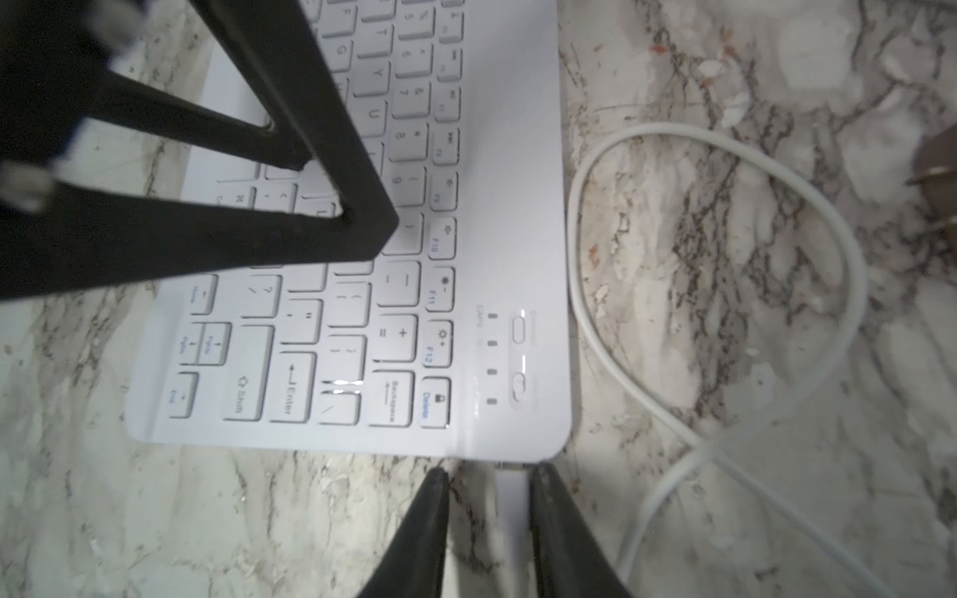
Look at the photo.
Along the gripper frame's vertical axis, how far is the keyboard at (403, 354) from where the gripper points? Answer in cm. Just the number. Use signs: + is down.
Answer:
-2.3
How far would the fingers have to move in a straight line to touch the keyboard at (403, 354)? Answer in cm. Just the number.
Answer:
4.4
